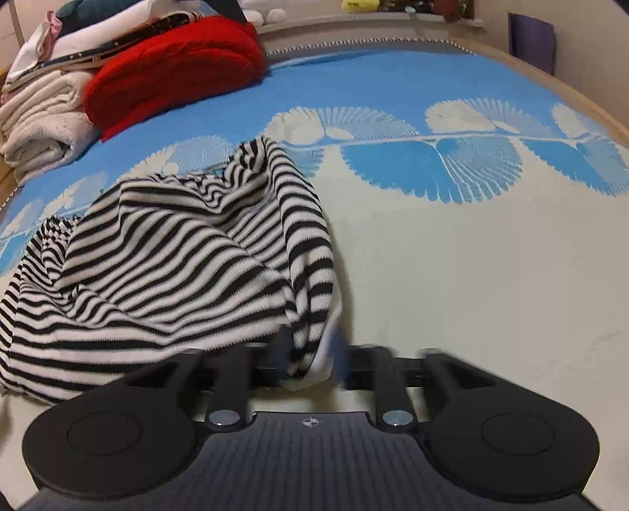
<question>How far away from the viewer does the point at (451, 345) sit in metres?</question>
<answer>0.187 m</answer>
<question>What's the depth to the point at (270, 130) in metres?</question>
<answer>0.457 m</answer>
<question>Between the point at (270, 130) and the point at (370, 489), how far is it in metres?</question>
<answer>0.501 m</answer>
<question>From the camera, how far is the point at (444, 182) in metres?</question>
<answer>0.305 m</answer>
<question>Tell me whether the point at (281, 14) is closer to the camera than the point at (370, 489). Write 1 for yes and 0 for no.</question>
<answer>0</answer>
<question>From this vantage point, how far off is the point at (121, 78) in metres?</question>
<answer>0.581 m</answer>
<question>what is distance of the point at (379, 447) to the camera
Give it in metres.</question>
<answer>0.048 m</answer>
